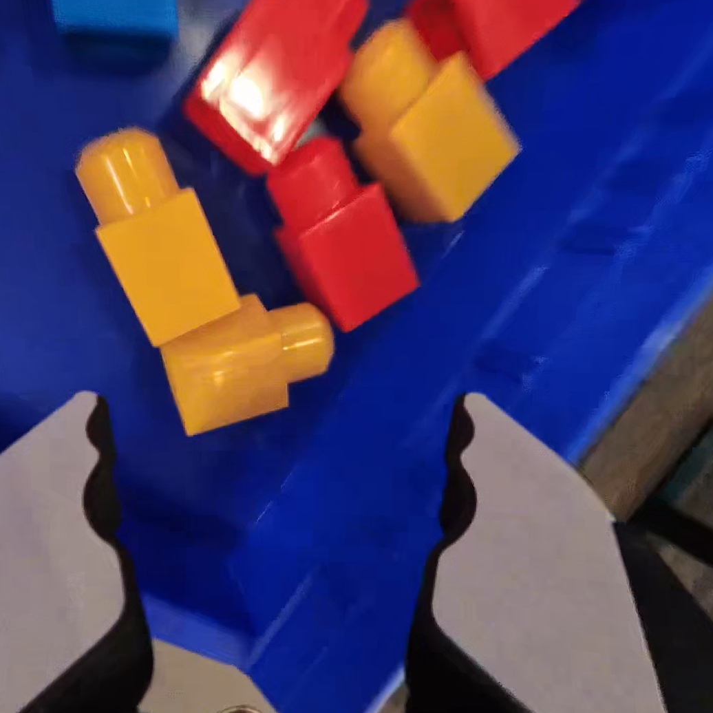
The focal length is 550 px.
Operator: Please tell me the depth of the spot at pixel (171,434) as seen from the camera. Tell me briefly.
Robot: I'd estimate 21.3 centimeters.
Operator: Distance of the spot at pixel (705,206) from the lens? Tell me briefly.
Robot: The spot at pixel (705,206) sits about 17.3 centimeters away.
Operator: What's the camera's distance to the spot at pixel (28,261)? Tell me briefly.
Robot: About 18.0 centimeters.
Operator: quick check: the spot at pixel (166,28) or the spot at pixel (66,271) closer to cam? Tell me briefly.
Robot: The spot at pixel (166,28) is closer to the camera.
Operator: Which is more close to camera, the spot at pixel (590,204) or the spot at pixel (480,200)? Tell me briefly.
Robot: The spot at pixel (590,204) is the nearer one.
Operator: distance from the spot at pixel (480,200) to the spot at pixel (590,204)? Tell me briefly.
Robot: 5.2 centimeters or so.
